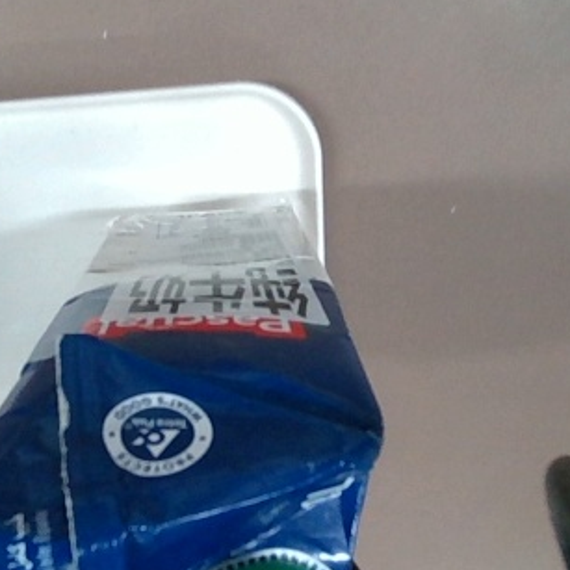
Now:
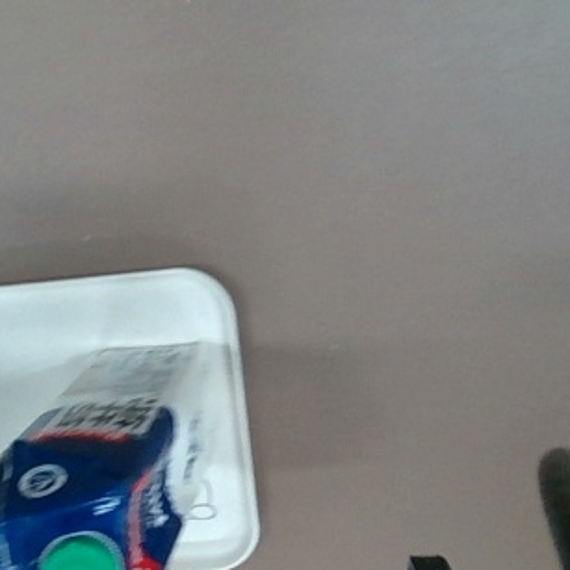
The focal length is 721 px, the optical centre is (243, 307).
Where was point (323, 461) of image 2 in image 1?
[423, 365]
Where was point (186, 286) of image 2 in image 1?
[255, 110]
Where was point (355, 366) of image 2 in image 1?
[481, 235]
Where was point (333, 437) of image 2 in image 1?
[439, 332]
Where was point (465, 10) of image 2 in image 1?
out of view
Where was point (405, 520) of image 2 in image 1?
[519, 442]
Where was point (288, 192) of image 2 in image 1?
out of view
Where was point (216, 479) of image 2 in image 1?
hidden
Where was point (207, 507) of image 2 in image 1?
hidden
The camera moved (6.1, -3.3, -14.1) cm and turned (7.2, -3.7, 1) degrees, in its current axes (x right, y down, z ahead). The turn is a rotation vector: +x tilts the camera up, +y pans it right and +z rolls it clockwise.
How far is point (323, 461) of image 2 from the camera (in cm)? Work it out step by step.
Same point in image 1: (423, 365)
Lens distortion: small
With the camera's turn undone = (423, 365) rotated by (-7.2, 3.7, -1) degrees = (479, 456)
Parallax in x = 479 - 323 = 156 px
Pixels from centre = 479 - 243 = 236 px
Depth = (focal length * move right - pixels from centre * move ahead) / parallax = (721 * 6.1 - 236 * (-14.1)) / 156 = (4398.1 - (-3327.6)) / 156 = 7725.7 / 156 = 49.5 cm
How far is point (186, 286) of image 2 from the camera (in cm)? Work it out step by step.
Same point in image 1: (255, 110)
Lens distortion: small
With the camera's turn undone = (255, 110) rotated by (-7.2, 3.7, -1) degrees = (298, 204)
Parallax in x = 298 - 186 = 112 px
Pixels from centre = 298 - 243 = 55 px
Depth = (focal length * move right - pixels from centre * move ahead) / parallax = (721 * 6.1 - 55 * (-14.1)) / 112 = (4398.1 - (-775.5)) / 112 = 5173.6 / 112 = 46.2 cm
